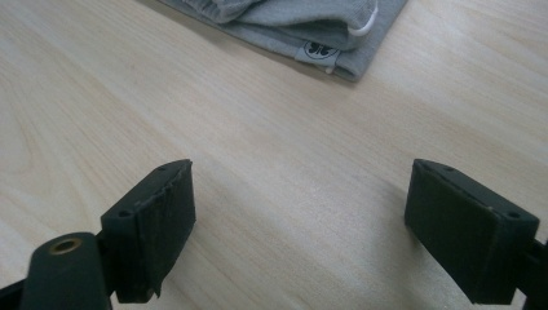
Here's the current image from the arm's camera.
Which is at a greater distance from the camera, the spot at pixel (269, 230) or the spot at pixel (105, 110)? the spot at pixel (105, 110)
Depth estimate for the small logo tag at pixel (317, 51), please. approximately 13.0cm
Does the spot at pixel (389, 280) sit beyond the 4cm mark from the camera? yes
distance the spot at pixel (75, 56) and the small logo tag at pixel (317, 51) approximately 12.1cm
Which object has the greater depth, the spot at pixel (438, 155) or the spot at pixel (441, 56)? the spot at pixel (441, 56)
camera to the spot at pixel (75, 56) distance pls approximately 14.1cm
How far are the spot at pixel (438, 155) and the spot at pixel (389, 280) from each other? approximately 5.3cm
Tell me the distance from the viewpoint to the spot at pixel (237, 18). approximately 13.9cm
